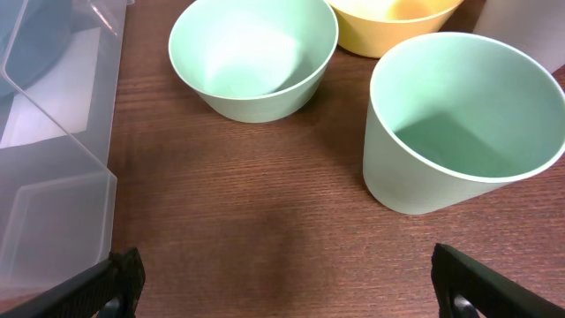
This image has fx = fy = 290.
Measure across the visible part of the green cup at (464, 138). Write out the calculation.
Actual size ≈ 7.7 cm
Edge pixels: (464, 34), (464, 200)
Size in the image = 200 − 34 = 166 px
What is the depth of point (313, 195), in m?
0.19
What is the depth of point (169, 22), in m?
0.29
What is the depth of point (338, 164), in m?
0.20
